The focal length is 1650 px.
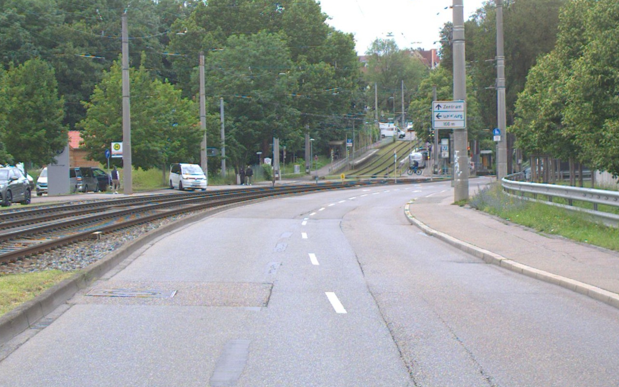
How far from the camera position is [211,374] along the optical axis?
12.1m

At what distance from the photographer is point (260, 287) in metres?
20.7

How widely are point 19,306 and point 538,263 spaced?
11.9 m

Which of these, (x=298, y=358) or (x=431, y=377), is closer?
(x=431, y=377)

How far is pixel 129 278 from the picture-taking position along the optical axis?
22080 mm

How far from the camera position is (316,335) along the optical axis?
15.2m

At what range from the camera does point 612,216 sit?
34526 mm

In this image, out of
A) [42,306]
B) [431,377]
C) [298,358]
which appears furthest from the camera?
[42,306]

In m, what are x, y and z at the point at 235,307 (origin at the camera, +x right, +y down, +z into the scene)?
(-0.82, 1.25, 18.15)

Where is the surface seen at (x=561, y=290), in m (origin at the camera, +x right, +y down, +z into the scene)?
(3.21, 1.22, 21.11)

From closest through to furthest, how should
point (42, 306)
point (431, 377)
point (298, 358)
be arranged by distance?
point (431, 377), point (298, 358), point (42, 306)

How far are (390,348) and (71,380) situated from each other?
11.3 feet

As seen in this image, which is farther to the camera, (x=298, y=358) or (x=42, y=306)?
(x=42, y=306)

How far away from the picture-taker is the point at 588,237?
31766mm

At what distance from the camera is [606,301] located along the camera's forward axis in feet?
63.2

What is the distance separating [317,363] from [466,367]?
3.83 ft

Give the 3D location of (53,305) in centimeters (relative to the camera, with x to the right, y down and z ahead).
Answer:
(-253, 111, 1624)

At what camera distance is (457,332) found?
50.8 feet

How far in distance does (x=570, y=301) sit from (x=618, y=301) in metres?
0.74

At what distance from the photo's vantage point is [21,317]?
14.9 m

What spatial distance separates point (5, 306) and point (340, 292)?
5602mm

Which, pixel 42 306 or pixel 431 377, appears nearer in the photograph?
pixel 431 377

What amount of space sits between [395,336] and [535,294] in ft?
17.9
